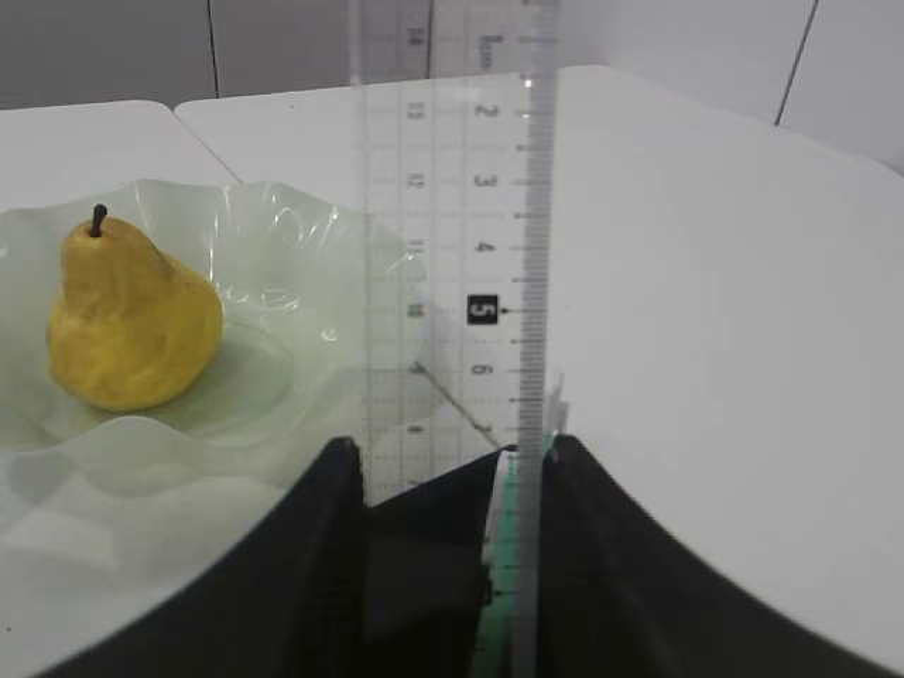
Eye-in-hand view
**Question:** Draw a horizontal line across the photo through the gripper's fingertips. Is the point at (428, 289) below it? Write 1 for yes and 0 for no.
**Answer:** 0.

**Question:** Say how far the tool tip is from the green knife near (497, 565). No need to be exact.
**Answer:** Approximately 1 inch.

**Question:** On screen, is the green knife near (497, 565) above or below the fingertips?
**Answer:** The green knife near (497, 565) appears below the fingertips in the picture.

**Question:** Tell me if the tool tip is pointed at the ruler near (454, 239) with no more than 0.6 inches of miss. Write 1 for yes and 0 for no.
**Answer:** 0

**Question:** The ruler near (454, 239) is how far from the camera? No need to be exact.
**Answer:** Estimated at 5 inches.

